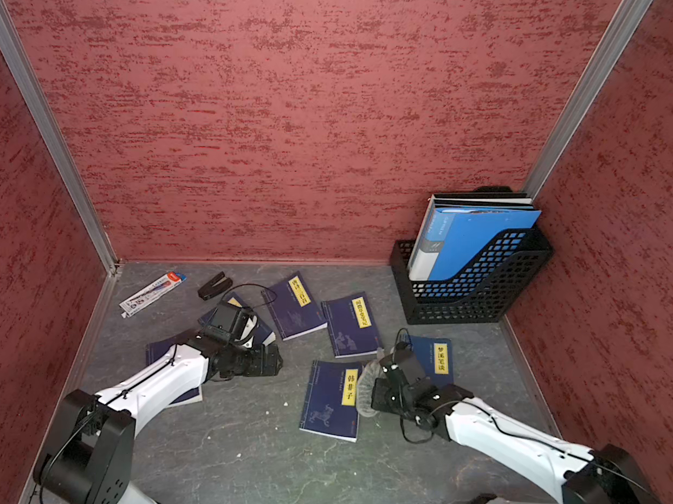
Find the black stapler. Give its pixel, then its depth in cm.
(222, 282), 115.9 cm
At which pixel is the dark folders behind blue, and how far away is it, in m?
(442, 199), 0.954 m
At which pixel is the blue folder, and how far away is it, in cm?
(447, 239), 95.8 cm
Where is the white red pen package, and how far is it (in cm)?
(167, 281), 116.7 cm
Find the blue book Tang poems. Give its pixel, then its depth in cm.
(296, 314), 109.9 cm
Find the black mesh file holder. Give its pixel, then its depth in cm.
(464, 288), 109.9 cm
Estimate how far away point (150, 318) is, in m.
1.10
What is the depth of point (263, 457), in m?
0.86
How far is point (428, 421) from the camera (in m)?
0.62
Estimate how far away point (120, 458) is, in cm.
45.3
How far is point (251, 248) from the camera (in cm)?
122.6
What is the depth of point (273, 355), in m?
0.80
